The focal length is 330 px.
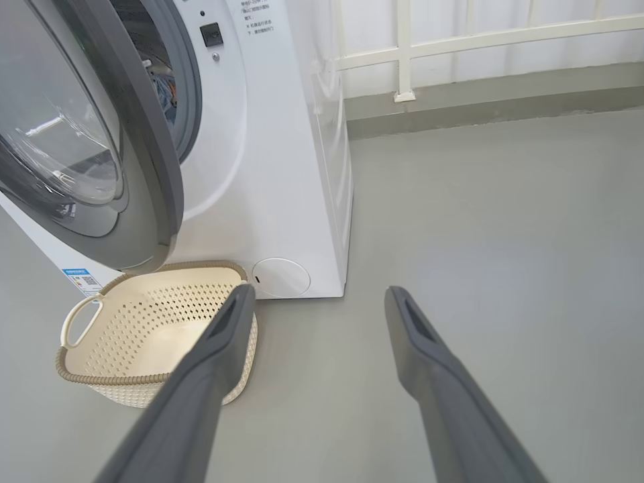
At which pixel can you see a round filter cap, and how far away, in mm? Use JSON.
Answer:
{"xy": [280, 276], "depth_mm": 572}

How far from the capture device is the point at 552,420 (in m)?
0.397

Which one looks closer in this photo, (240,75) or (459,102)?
(240,75)

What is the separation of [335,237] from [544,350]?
337 mm

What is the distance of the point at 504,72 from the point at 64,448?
60.27 inches

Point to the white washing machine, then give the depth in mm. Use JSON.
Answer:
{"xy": [284, 168], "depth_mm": 430}

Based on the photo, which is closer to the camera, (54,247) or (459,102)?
(54,247)

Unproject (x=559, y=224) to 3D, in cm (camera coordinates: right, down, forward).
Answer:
(47.2, -3.4, 66.1)

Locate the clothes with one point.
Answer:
(166,91)

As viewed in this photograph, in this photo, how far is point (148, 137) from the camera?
0.822 feet

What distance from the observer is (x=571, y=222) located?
0.660 m

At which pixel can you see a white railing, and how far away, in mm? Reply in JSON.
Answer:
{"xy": [486, 39], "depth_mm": 1031}

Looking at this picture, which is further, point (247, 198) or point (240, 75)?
point (247, 198)

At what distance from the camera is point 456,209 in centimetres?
75.9

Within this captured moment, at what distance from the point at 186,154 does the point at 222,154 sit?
0.177 feet

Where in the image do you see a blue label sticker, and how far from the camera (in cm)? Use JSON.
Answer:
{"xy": [80, 280], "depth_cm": 64.4}

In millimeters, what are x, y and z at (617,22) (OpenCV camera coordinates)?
(877, -651, 951)

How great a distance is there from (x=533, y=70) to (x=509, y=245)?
85.6 cm

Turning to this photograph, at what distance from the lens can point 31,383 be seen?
0.589m

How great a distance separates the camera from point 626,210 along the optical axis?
65.4 centimetres

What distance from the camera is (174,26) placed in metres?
0.346

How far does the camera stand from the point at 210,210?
19.40 inches

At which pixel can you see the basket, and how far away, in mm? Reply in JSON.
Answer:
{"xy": [148, 336], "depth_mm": 612}
